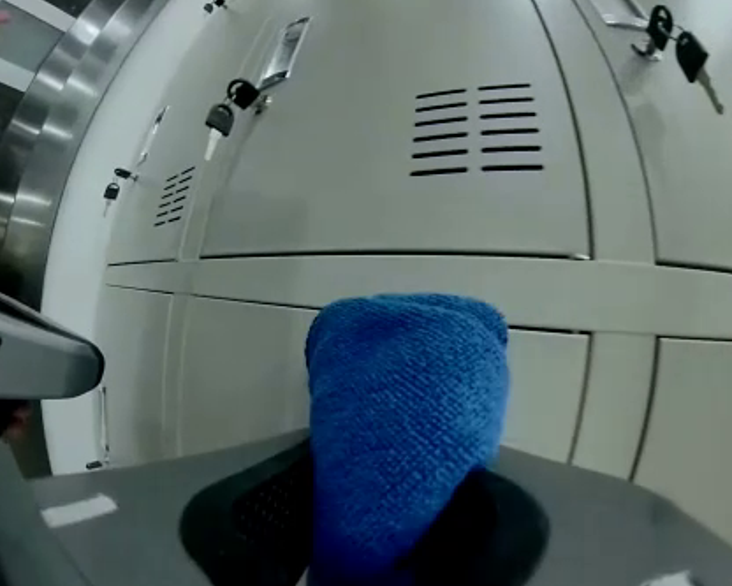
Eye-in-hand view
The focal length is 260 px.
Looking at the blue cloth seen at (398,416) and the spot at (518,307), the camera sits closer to the blue cloth seen at (398,416).
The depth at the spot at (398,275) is 0.127 metres.
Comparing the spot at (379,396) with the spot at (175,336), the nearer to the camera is the spot at (379,396).
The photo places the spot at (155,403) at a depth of 0.210 metres.
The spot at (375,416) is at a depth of 0.065 metres.
